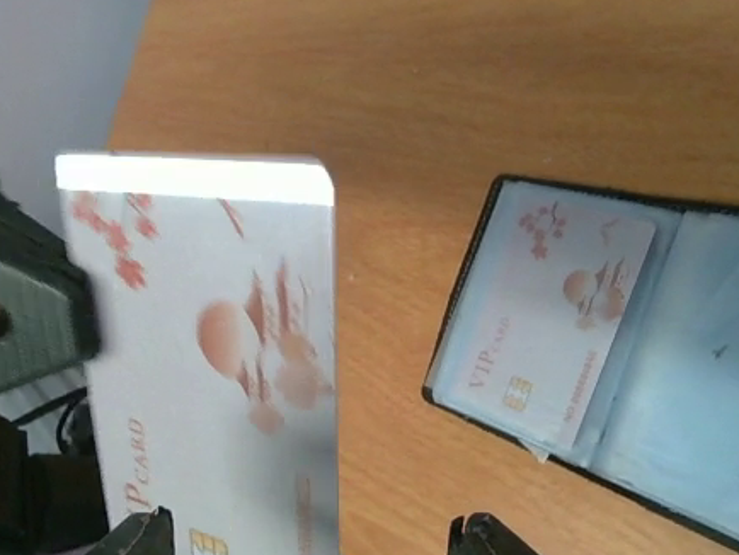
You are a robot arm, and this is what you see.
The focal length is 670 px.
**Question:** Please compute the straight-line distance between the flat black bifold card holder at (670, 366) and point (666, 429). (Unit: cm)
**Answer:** 2

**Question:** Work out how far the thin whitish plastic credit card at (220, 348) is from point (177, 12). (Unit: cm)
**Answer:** 52

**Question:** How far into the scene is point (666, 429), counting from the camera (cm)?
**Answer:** 22

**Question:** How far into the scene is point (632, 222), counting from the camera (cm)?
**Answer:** 25

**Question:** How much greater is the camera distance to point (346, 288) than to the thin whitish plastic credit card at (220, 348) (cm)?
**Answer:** 24

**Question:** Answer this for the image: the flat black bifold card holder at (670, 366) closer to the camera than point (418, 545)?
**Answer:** Yes.

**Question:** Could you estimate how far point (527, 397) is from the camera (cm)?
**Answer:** 26

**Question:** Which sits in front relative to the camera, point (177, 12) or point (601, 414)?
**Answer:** point (601, 414)

